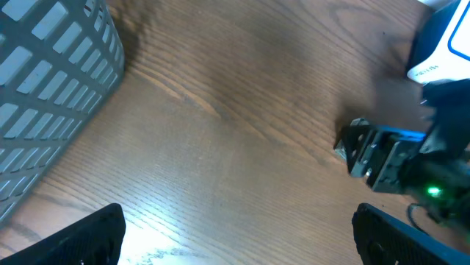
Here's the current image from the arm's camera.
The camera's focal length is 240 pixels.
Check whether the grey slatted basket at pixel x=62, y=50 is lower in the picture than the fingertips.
No
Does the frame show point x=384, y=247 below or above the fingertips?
Below
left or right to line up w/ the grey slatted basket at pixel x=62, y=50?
Left
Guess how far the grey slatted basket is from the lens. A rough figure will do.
17 centimeters
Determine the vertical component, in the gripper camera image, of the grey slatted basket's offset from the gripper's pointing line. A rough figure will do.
Up by 5 centimeters
